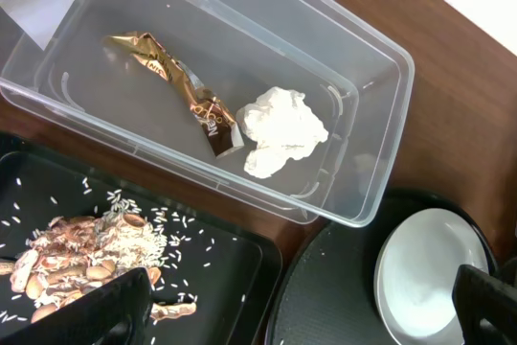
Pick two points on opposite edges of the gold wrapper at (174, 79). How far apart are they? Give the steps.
Physical size ≈ 13.8 cm
Opposite edges: (132, 32), (237, 148)
Apparent size = √((237 − 132)² + (148 − 32)²) = 156 px
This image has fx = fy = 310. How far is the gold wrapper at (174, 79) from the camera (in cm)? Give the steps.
Depth = focal length × physical size / apparent size = 310 × 13.8 / 156 = 27.4 cm
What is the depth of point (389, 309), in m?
0.390
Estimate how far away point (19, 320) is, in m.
0.257
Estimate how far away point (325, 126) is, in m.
0.387
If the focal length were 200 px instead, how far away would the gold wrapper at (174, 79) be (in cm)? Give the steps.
Depth = focal length × physical size / apparent size = 200 × 13.8 / 156 = 17.7 cm
